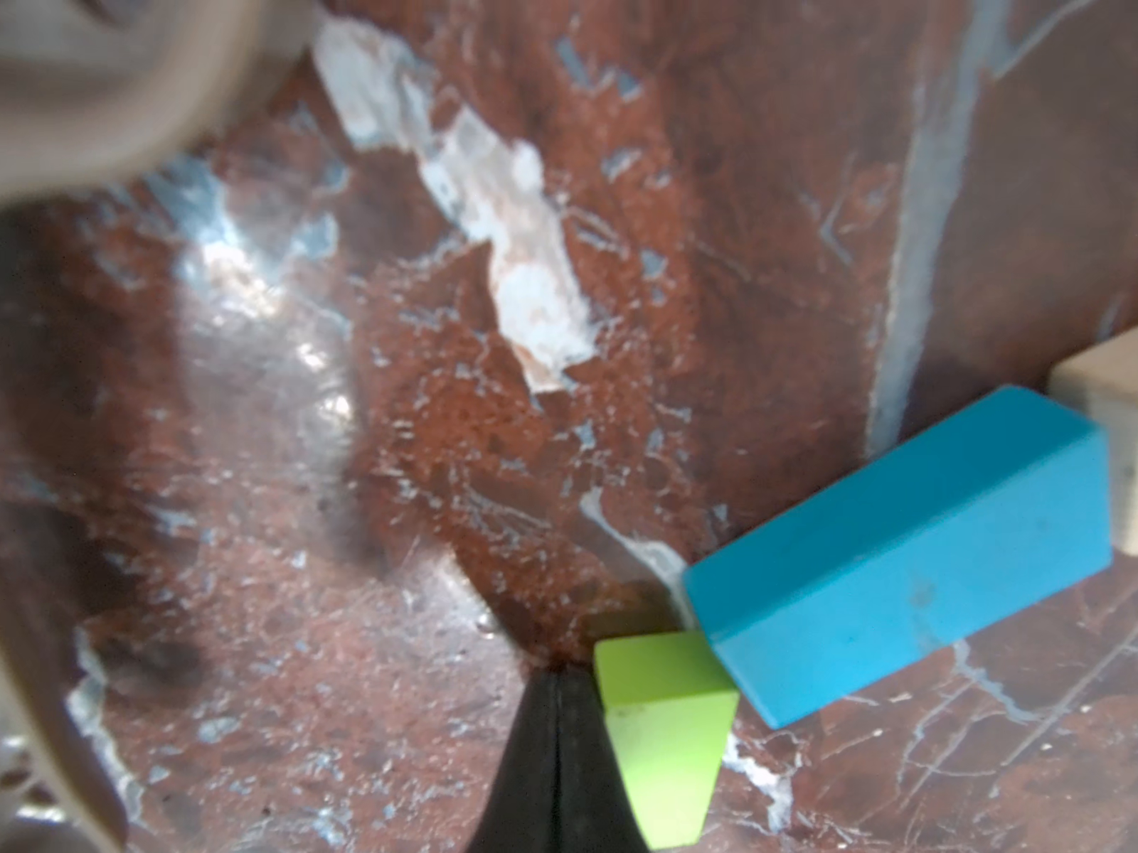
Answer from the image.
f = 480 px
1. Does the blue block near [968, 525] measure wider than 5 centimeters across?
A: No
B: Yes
A
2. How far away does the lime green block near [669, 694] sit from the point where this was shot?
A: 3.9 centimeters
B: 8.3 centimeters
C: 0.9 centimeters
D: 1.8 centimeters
B
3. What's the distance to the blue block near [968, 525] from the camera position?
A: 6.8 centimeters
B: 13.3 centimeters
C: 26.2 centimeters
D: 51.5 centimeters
A
